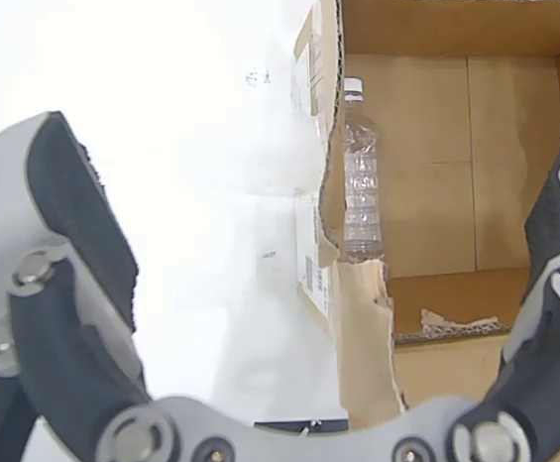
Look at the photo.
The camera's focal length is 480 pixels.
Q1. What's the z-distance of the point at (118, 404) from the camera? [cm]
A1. Estimated at 7.3 centimetres.

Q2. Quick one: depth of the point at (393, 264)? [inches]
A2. It's about 18.3 inches away.

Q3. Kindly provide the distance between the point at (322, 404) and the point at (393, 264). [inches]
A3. Just about 5.7 inches.

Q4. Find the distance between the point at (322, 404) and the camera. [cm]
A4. Somewhere near 47.7 centimetres.

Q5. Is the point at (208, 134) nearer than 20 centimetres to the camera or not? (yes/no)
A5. No.

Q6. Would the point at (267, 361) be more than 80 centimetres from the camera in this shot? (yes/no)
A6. No.

